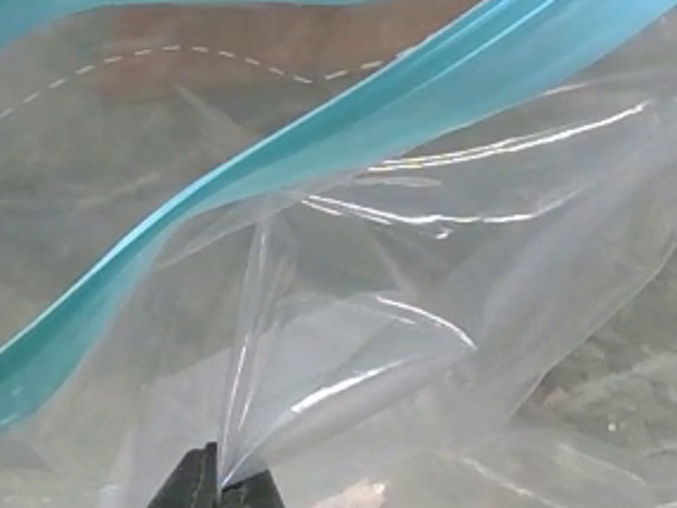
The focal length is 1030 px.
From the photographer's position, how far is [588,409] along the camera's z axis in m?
0.340

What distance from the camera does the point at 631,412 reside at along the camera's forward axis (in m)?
0.336

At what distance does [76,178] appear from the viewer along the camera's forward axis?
47.0cm

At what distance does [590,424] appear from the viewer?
337 millimetres

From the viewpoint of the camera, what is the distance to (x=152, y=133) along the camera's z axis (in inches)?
18.68

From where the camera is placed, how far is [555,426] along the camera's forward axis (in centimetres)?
34.0
